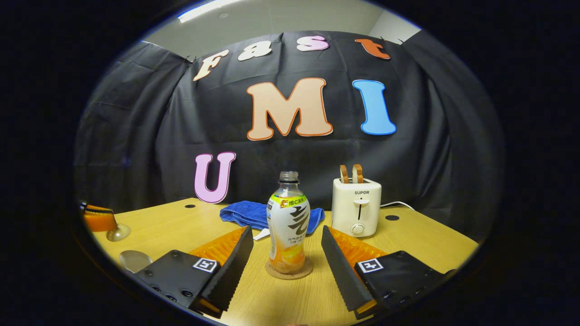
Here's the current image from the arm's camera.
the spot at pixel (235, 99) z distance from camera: 66 cm
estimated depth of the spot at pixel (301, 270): 22 cm
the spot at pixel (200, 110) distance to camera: 72 cm
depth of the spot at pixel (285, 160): 62 cm
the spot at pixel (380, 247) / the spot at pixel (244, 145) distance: 69 cm
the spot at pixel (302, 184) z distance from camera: 61 cm
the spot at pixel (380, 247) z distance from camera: 26 cm
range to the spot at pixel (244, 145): 66 cm
